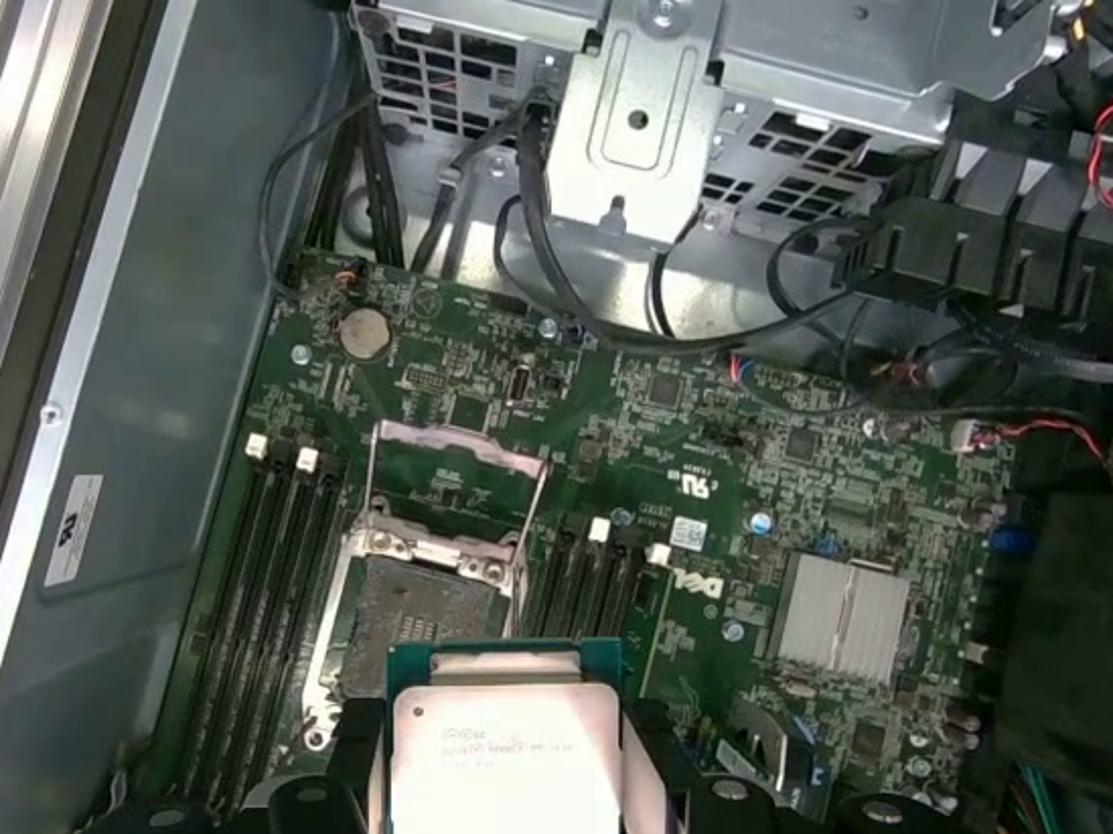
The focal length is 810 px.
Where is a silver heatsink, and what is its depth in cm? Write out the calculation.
Location: (844, 611)
Endpoints: (782, 604), (900, 632)
Size in the image = √((900 − 782)² + (632 − 604)²) = 121 px
Actual size ≈ 4.7 cm
Depth = focal length × actual size / size in the image = 810 × 4.7 / 121 = 31.5 cm
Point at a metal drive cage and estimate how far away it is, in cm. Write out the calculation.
Location: (668, 43)
Endpoints: (372, 83), (1016, 83)
Size in the image = 1016 − 372 = 644 px
Actual size ≈ 20.9 cm
Depth = focal length × actual size / size in the image = 810 × 20.9 / 644 = 26.3 cm
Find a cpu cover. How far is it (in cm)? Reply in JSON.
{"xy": [463, 443], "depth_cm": 32.3}
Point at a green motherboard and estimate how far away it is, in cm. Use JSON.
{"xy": [708, 431], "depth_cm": 32.2}
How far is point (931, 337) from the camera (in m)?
0.314
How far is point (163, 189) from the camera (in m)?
0.196
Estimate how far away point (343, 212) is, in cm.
34.8
